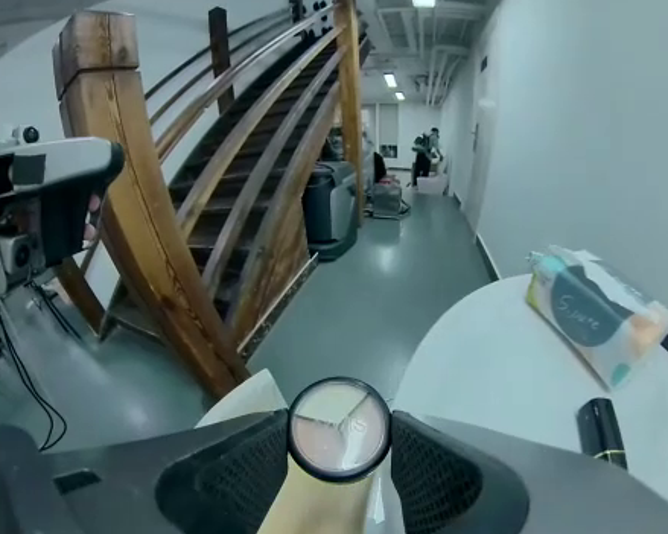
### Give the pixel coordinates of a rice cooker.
I don't see the rice cooker anywhere in the frame.

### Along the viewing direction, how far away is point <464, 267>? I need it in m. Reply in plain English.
In camera coordinates, point <464, 267> has a depth of 1.68 m.

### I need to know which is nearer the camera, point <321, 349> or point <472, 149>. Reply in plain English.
Of the two, point <321, 349> and point <472, 149>, the one nearest the camera is point <321, 349>.

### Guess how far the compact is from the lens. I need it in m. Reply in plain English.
In this image, the depth of the compact is roughly 0.08 m.

